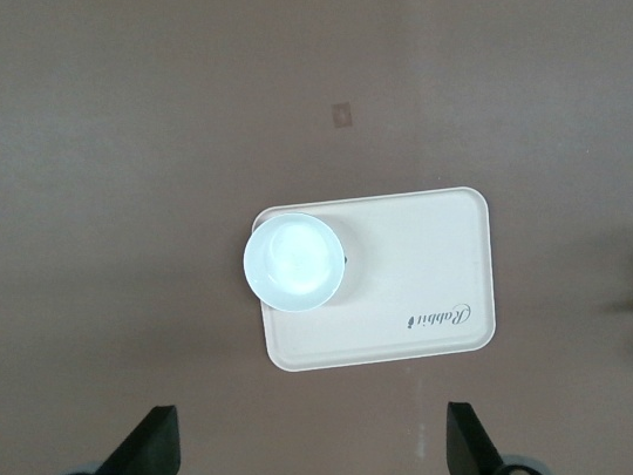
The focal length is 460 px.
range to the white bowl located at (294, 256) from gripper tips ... 41.6 cm
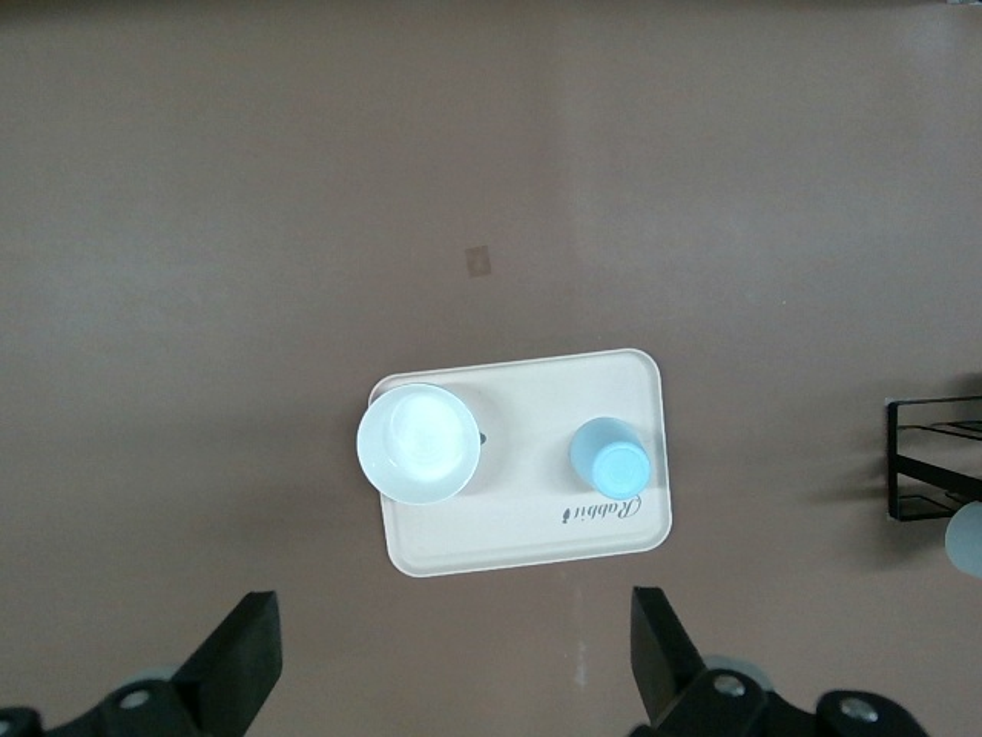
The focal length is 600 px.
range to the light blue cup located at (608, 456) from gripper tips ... 39.9 cm
